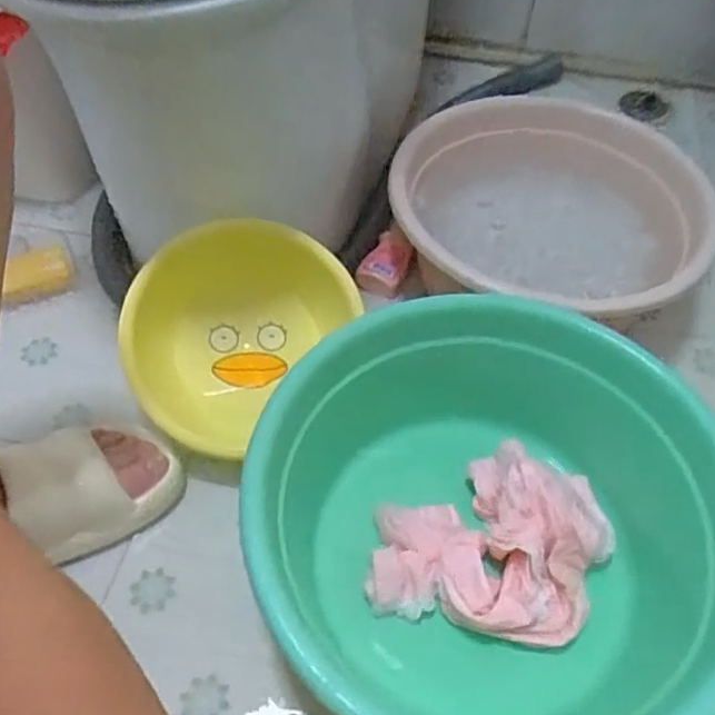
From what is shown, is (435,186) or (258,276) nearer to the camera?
(258,276)

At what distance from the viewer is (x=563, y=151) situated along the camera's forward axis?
83.3cm

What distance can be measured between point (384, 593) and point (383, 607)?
1.3 centimetres

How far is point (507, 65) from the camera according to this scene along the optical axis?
1.15 metres

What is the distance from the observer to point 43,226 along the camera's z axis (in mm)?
883

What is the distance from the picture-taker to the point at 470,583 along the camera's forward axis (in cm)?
57.5

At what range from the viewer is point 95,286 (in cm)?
81.2

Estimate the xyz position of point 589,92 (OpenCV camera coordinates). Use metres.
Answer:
(0.373, -0.424, 1.078)

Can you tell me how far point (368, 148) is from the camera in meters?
1.01

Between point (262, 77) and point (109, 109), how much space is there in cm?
19.8

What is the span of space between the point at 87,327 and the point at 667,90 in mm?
944

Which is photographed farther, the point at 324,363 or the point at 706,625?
the point at 324,363

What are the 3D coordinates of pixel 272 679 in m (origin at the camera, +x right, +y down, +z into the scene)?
(-0.070, 0.268, 0.565)

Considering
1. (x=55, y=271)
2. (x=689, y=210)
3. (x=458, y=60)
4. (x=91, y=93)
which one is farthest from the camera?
(x=458, y=60)

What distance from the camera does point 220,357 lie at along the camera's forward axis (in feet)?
2.37

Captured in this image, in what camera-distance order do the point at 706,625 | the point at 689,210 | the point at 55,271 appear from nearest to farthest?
1. the point at 706,625
2. the point at 689,210
3. the point at 55,271

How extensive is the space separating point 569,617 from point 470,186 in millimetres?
496

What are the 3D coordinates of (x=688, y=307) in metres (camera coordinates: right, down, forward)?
(0.385, -0.058, 0.780)

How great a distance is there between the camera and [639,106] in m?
1.09

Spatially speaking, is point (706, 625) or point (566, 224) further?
point (566, 224)

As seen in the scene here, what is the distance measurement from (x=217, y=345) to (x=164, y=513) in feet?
0.59

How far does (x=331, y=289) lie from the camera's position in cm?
68.7

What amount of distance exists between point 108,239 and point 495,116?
1.644ft
